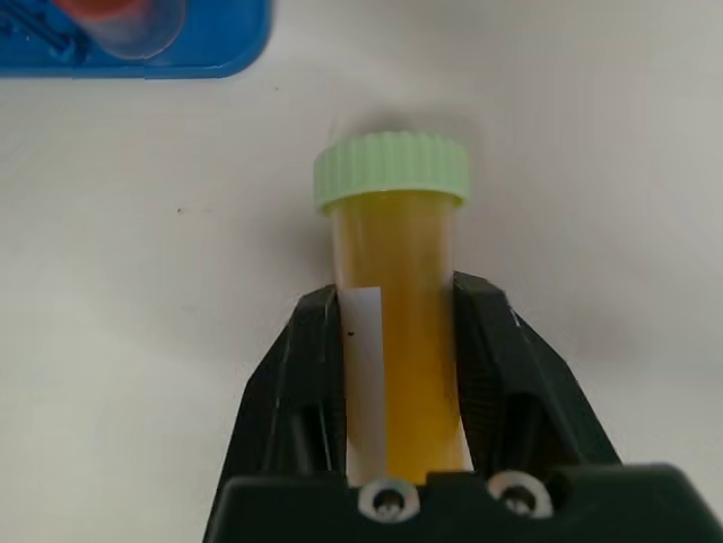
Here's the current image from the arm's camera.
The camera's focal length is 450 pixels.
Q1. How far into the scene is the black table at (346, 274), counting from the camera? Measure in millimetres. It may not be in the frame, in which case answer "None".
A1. None

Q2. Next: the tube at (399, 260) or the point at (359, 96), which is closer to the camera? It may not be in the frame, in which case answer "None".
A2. Going with the tube at (399, 260).

